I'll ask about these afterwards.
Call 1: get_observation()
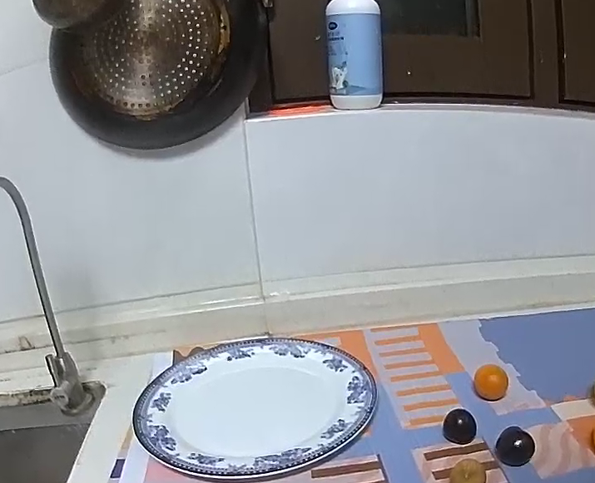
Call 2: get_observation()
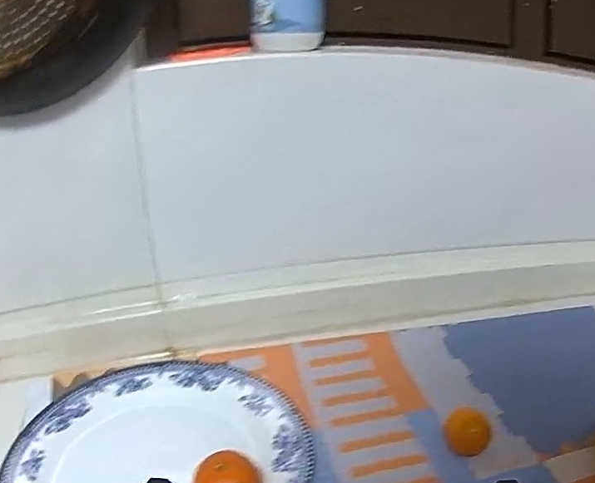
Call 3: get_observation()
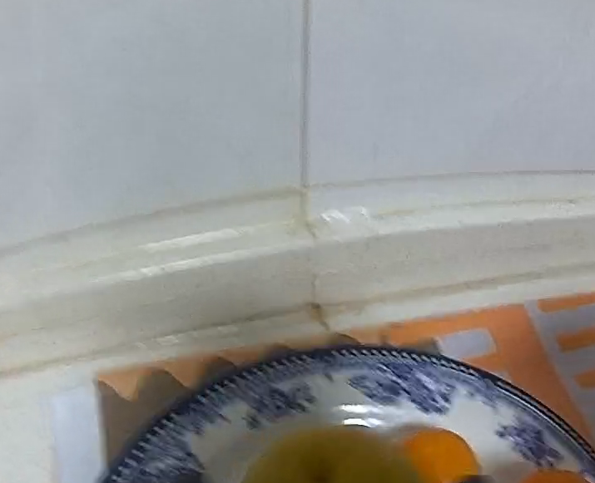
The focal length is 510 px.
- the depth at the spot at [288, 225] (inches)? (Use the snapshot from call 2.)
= 17.3
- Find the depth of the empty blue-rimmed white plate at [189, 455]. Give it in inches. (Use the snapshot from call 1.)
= 14.3
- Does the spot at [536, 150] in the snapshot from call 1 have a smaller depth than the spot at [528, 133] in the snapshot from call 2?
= No.
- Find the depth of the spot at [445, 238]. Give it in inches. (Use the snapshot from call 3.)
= 9.7
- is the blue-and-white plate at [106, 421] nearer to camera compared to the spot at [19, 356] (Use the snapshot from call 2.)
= Yes.
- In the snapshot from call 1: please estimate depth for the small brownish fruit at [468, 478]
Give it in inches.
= 11.8
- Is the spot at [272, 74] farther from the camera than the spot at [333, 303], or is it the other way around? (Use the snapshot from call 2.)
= spot at [333, 303]
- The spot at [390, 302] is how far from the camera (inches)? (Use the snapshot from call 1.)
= 23.0
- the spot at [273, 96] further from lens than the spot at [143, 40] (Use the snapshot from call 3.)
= Yes.
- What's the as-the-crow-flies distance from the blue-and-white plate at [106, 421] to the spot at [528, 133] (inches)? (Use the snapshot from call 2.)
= 17.6
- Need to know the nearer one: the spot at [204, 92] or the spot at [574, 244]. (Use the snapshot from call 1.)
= spot at [204, 92]
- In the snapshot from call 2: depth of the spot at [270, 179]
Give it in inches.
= 16.6
